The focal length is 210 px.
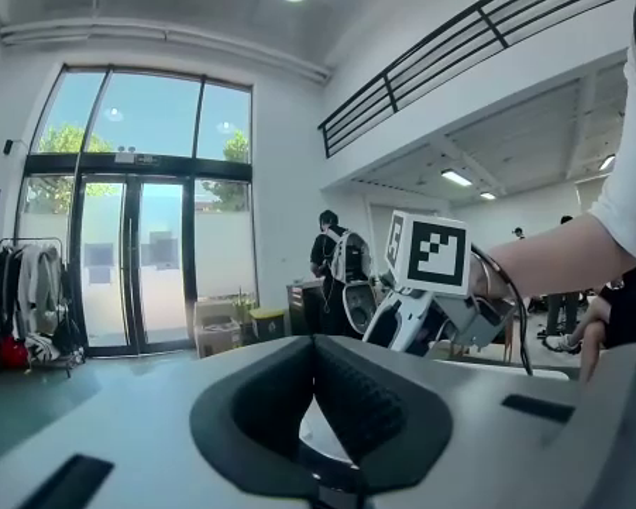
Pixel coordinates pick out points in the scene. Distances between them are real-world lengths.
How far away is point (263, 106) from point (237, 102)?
53.4cm

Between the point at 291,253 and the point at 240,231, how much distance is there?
0.925m

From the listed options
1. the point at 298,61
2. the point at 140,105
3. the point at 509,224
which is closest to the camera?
the point at 140,105

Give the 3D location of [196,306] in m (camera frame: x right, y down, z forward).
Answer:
(-1.544, 0.695, 2.505)

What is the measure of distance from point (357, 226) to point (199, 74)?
4489 mm

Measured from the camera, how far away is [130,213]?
2.398m

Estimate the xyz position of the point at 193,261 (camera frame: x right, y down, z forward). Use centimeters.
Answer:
(-183.3, 13.1, 289.9)

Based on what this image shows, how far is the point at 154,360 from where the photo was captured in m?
2.311

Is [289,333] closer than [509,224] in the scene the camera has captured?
Yes

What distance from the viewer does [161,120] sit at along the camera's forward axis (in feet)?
8.587

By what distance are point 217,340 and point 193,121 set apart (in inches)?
136.25

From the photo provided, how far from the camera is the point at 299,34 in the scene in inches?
115.74

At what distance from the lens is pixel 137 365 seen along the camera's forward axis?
207.9 centimetres

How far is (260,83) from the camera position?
133.99 inches

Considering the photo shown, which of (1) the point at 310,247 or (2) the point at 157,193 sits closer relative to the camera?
(2) the point at 157,193

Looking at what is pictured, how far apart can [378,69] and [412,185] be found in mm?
2971

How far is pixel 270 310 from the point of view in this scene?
2.959 m

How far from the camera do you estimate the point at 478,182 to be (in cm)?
443.9

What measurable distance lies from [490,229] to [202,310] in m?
7.773

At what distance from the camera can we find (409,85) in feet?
7.639

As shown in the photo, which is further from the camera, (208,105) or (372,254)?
(372,254)

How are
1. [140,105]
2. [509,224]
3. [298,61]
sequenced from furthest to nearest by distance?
[509,224], [298,61], [140,105]

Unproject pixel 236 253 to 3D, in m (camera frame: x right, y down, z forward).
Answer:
(-1.309, -0.010, 3.291)
